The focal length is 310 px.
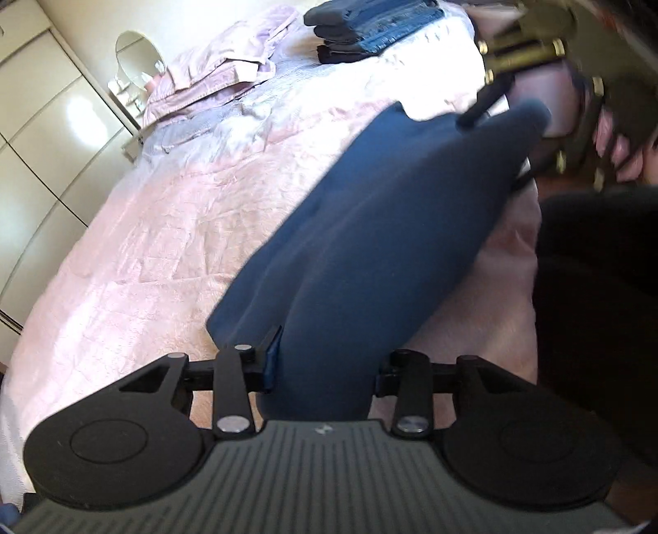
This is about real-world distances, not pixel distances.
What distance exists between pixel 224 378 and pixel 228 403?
0.045 ft

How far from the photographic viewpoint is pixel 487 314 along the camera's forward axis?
0.584 feet

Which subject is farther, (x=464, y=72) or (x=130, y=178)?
(x=130, y=178)

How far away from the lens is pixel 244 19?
2.896 ft

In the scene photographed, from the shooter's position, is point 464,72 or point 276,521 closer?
point 276,521

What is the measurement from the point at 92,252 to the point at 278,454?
1.031 meters

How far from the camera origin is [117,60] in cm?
141.1

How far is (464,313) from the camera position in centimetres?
18.6

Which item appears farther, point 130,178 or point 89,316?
point 130,178

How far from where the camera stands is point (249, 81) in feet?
2.740

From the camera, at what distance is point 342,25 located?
594 mm

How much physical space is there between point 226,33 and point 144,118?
1.892 ft

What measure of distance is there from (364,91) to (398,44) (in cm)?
27.3

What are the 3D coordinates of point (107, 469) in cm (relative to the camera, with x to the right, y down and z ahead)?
(-4.3, 4.0, 3.8)

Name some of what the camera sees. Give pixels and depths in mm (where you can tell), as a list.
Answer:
- pink bedspread [164, 229]: 541 mm
- folded navy blue garment [382, 229]

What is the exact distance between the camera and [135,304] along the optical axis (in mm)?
431

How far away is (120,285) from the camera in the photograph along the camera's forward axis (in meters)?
0.507

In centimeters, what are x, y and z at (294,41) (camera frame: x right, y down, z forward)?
(-11.2, -79.4, 86.8)
